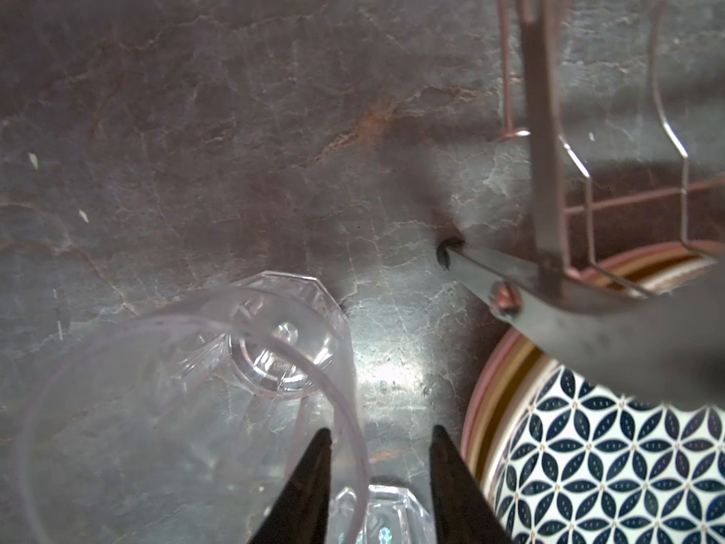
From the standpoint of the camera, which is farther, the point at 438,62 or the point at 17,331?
the point at 17,331

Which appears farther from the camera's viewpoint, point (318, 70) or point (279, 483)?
point (279, 483)

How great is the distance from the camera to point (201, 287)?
161 mm

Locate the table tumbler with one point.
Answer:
[185, 400]

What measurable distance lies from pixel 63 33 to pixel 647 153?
27.6cm

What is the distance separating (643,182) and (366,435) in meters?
0.195

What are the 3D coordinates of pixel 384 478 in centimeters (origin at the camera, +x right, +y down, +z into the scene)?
(1.4, 11.5, 18.3)

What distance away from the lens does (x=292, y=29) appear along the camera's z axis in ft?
0.451

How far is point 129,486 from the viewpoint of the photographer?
185 mm

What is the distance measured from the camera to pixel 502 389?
12.2cm

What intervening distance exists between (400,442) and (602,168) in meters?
0.176

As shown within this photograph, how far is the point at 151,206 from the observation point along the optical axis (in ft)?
0.503

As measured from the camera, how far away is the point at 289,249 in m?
0.157

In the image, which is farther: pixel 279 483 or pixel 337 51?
pixel 279 483

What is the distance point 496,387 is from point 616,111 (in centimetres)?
13.8

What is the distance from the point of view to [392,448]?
0.179m

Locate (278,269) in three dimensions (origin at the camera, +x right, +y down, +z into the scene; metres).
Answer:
(-0.042, -0.001, 0.159)

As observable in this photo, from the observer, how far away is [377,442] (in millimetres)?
178
